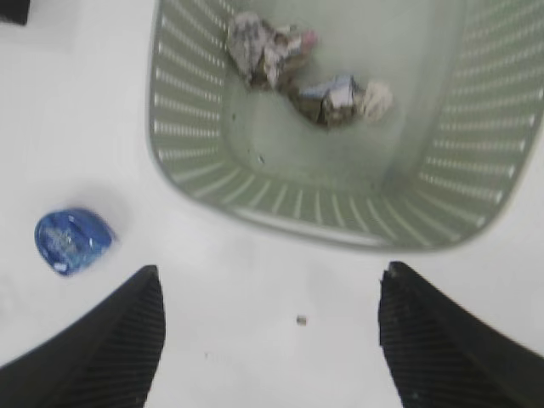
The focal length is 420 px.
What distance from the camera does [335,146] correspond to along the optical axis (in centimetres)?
25.1

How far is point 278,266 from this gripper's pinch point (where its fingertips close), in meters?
0.144

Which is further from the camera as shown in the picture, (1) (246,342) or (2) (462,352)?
(1) (246,342)

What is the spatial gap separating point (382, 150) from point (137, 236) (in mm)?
163

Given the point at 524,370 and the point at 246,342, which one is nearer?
the point at 524,370

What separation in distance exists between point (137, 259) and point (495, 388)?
0.240 metres

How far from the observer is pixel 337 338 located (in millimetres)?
264

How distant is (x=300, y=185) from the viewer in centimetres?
24.7

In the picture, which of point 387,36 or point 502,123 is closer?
point 502,123

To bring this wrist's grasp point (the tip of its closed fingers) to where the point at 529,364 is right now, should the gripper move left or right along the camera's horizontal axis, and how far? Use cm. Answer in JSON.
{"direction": "right", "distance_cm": 4.4}

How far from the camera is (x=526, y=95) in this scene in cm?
18.0

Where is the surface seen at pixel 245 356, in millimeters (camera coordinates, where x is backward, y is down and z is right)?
(-270, 109, -18)

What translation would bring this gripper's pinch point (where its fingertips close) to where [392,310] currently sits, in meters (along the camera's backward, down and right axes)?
(0.013, 0.006, 0.032)

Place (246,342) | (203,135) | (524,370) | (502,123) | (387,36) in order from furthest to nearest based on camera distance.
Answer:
1. (246,342)
2. (387,36)
3. (203,135)
4. (502,123)
5. (524,370)

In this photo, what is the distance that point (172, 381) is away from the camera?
275 millimetres

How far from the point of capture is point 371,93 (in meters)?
0.246

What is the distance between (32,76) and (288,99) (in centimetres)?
16.4

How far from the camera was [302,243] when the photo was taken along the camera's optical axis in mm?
261

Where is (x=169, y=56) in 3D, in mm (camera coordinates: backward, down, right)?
(-185, -58, -46)

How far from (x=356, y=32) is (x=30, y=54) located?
204 mm

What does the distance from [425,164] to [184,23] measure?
14.9 centimetres

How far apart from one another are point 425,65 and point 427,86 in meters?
0.012

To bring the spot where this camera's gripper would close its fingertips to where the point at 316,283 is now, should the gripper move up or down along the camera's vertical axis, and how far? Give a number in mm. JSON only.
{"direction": "down", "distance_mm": 35}

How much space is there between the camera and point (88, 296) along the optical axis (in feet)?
0.900

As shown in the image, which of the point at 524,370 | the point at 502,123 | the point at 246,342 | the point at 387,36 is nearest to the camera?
the point at 524,370

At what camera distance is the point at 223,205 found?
0.165m

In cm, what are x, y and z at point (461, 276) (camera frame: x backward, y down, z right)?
(-25.4, 5.4, 11.3)
